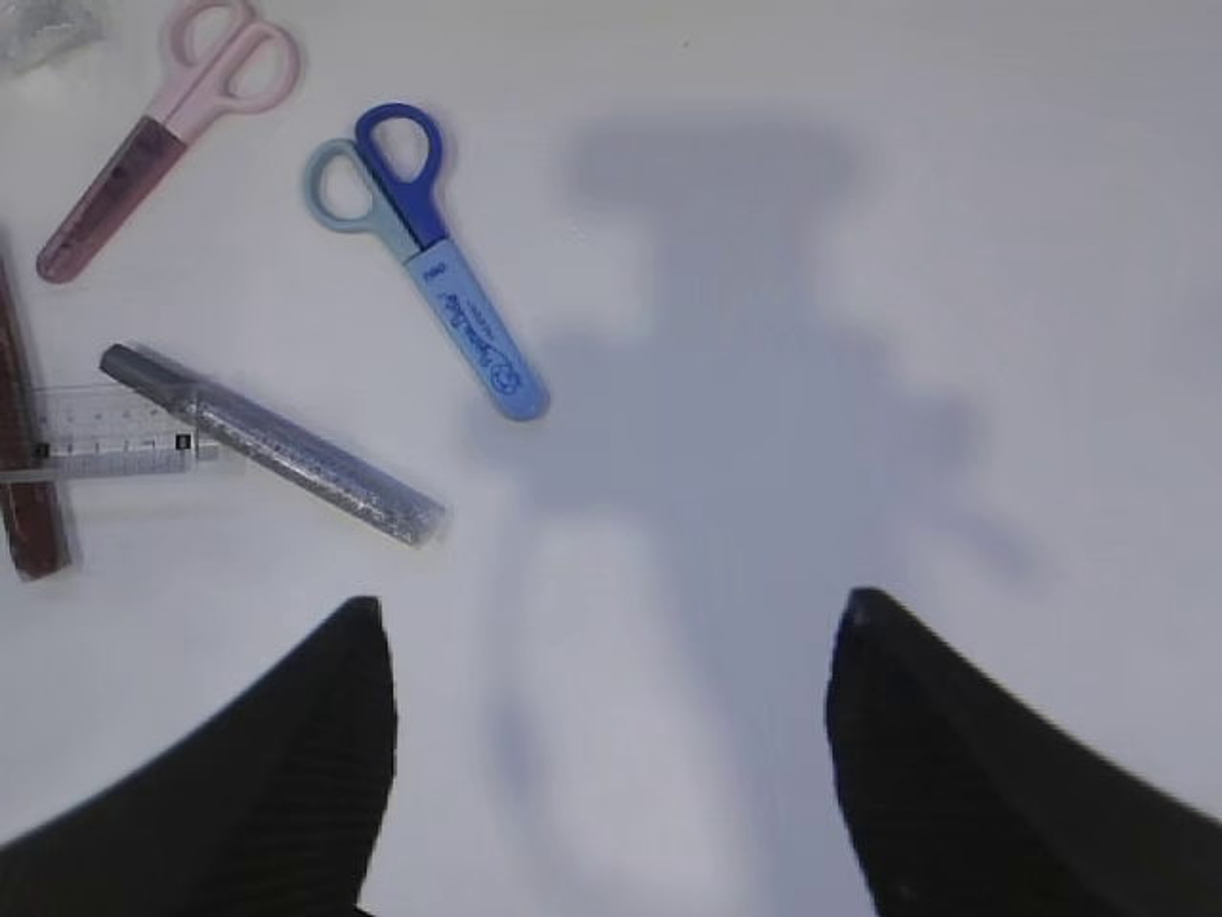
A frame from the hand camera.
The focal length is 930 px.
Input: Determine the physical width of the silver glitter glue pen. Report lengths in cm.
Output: 1.8 centimetres.
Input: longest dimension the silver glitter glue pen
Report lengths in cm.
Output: 13.1 centimetres.
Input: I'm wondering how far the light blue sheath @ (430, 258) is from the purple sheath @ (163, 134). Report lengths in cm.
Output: 11.2 centimetres.
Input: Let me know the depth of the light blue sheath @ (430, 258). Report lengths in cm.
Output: 32.2 centimetres.
